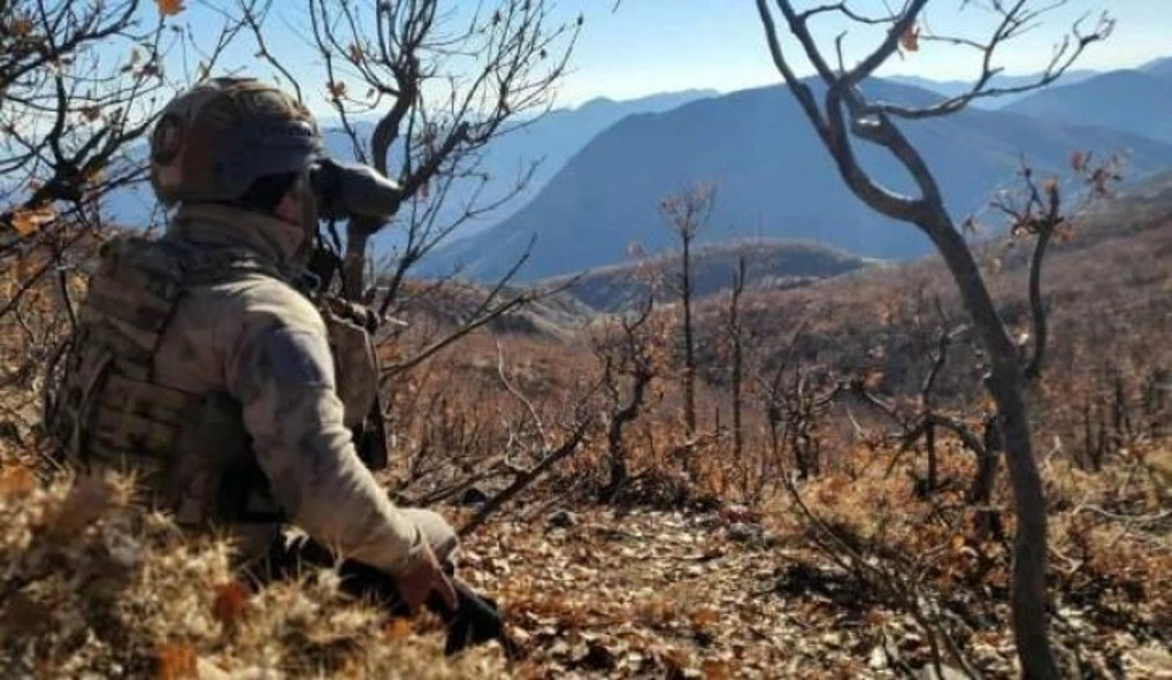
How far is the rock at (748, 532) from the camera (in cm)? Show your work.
Edges: (728, 529), (764, 535)
Physical span ≈ 28.4 cm
Span in pixels = √((764 − 728)² + (535 − 529)²) = 36 px
Focal length ≈ 1050 px
Depth = focal length × physical span ÷ span in pixels = 1050 × 28.4 ÷ 36 = 828.3 cm
